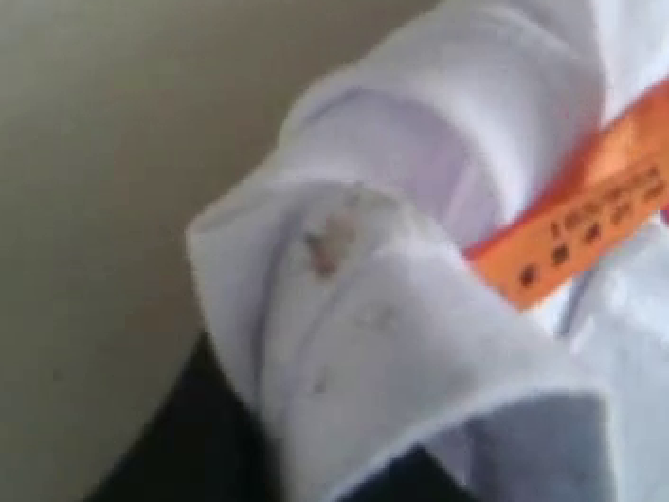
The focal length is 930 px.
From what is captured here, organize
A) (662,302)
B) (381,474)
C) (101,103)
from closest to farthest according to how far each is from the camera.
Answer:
(381,474) → (101,103) → (662,302)

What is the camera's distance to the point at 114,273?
0.462 feet

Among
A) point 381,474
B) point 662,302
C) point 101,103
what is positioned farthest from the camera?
point 662,302

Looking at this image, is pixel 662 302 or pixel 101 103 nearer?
pixel 101 103

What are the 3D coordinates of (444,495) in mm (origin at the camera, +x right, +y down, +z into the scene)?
(9, 20, 80)

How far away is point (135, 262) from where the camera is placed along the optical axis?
0.142 meters

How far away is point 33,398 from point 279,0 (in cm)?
7.1

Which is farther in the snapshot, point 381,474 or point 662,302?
point 662,302

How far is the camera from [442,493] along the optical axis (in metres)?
0.081

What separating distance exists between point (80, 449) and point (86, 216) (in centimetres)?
3.7

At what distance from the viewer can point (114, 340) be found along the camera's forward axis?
0.473 ft

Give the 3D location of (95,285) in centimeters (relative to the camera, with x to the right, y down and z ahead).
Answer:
(-3.6, 0.5, 14.0)

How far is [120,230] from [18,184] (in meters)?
0.018

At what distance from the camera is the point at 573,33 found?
144 millimetres

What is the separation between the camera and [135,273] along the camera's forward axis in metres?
0.143

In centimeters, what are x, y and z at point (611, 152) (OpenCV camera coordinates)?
(4.3, -1.5, 14.8)

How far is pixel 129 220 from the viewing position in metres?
0.140

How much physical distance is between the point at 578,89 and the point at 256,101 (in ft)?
0.163

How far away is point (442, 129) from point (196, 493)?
66 mm

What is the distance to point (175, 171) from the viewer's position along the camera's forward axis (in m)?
0.142

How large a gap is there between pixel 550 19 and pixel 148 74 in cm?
6.2

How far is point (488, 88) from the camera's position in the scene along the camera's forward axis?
133 millimetres
